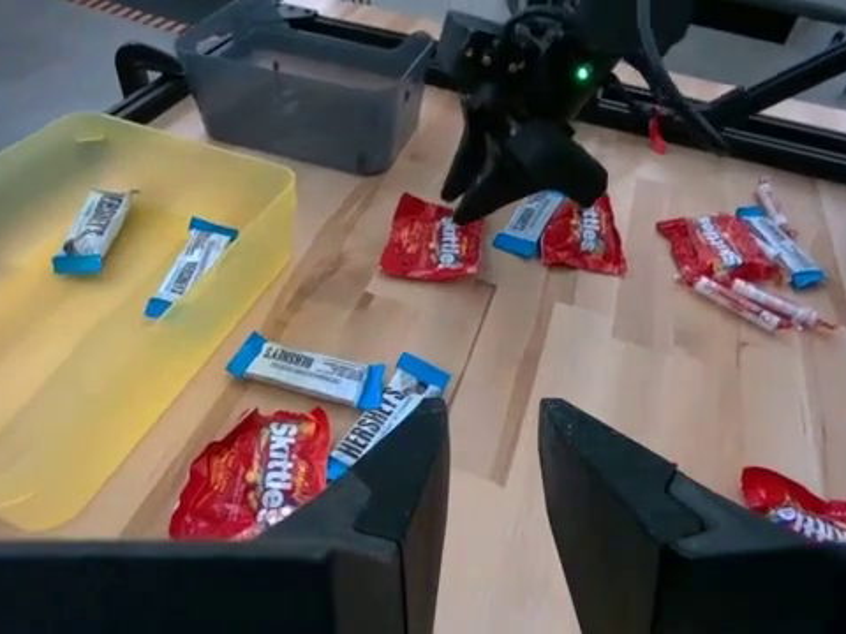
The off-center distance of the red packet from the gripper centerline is 11.1 cm to the left.
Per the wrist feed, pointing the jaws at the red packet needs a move down.
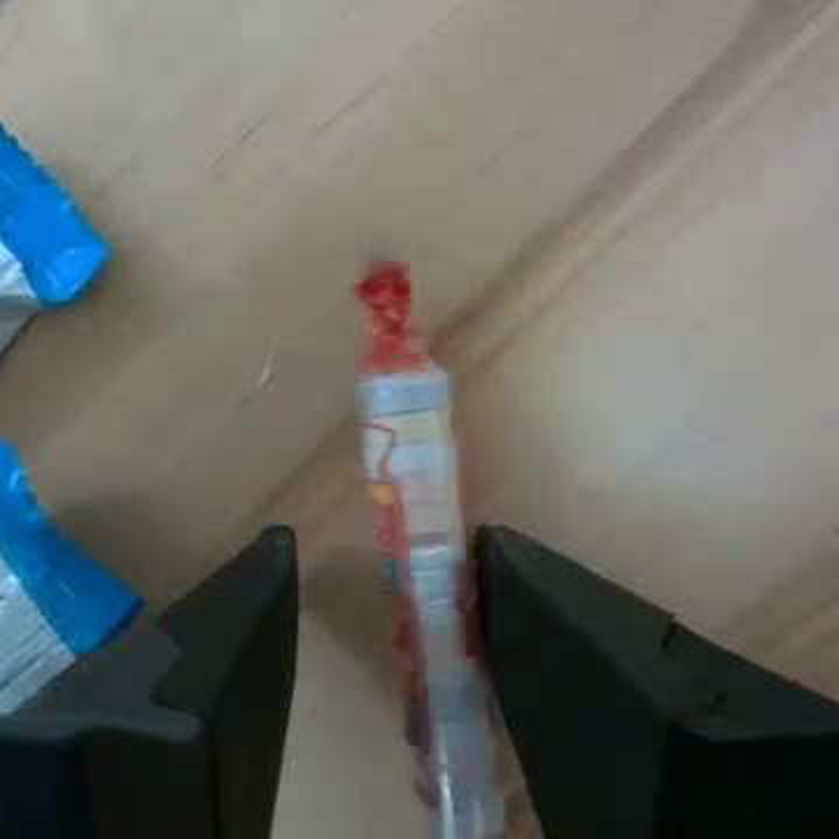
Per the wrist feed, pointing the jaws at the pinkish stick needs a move up.
